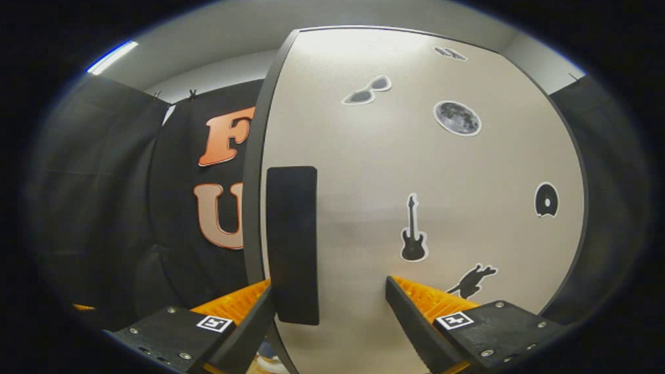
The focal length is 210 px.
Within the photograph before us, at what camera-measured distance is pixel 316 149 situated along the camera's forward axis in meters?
0.16

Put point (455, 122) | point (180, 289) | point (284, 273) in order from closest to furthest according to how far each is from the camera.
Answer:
1. point (284, 273)
2. point (455, 122)
3. point (180, 289)

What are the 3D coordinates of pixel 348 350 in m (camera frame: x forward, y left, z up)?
(0.126, -0.014, -0.158)

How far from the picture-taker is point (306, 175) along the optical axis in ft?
0.38

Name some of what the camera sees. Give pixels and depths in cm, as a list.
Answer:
- sticker-dotted cabinet door (434, 222): 13.9 cm

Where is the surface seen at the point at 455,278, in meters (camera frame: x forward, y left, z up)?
(0.129, -0.099, -0.080)

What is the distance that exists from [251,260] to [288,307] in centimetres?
5.6

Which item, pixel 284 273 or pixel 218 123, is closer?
pixel 284 273

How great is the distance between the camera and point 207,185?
22.62 inches

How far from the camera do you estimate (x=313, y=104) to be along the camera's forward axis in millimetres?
167

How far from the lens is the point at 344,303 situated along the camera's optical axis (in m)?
0.13

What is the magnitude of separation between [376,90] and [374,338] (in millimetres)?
243

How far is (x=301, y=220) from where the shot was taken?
0.373 feet

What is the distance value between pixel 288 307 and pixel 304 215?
69 millimetres

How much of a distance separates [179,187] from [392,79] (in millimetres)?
685

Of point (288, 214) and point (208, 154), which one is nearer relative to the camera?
point (288, 214)

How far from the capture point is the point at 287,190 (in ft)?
0.38

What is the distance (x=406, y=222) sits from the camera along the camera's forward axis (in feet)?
0.47
